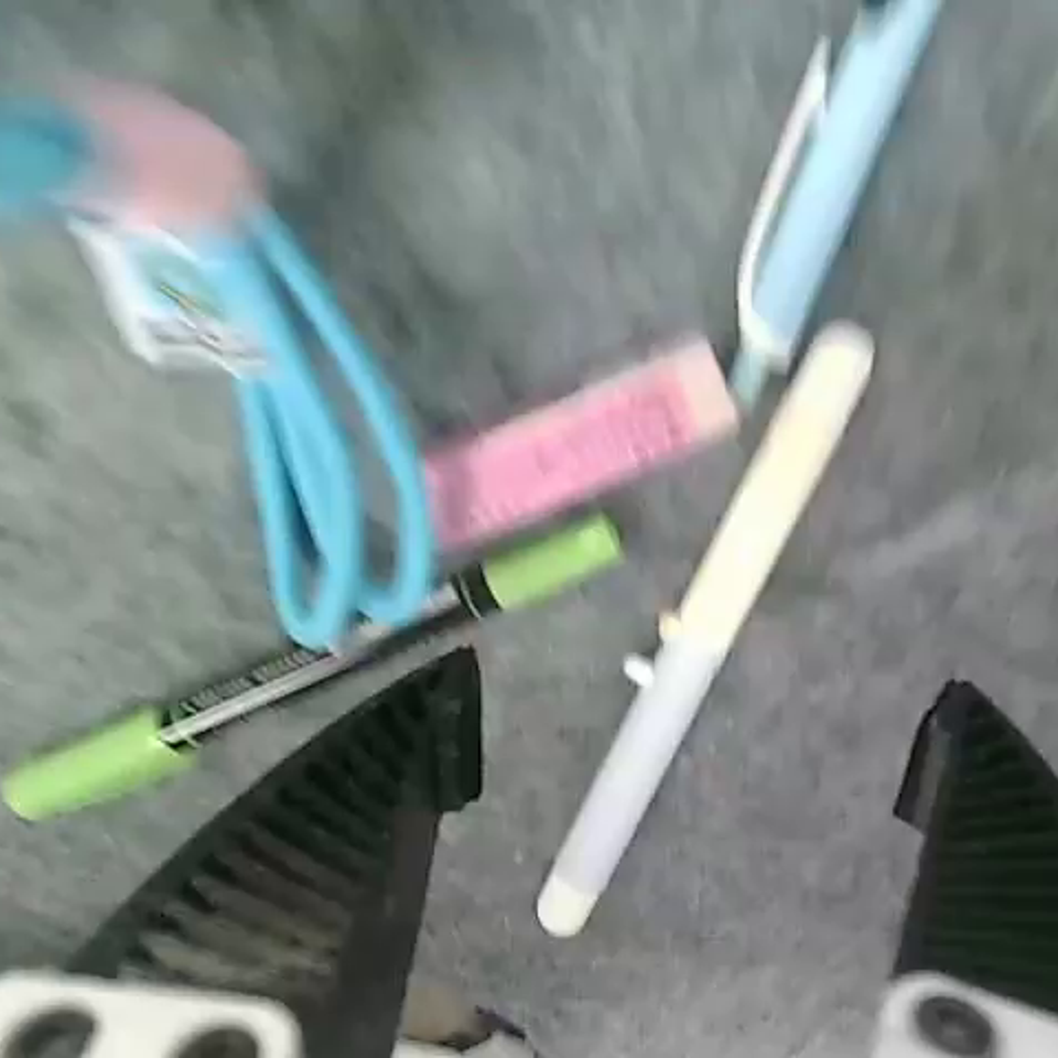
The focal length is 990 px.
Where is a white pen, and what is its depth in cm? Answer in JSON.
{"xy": [772, 497], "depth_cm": 18.5}
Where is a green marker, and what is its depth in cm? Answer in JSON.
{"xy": [148, 743], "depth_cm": 20.4}
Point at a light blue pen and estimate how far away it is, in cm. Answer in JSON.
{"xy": [836, 131], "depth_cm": 16.5}
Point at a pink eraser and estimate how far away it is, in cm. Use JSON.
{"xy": [556, 457], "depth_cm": 17.6}
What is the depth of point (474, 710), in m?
0.12
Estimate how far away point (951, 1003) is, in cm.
7.3
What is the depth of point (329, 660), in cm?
20.3
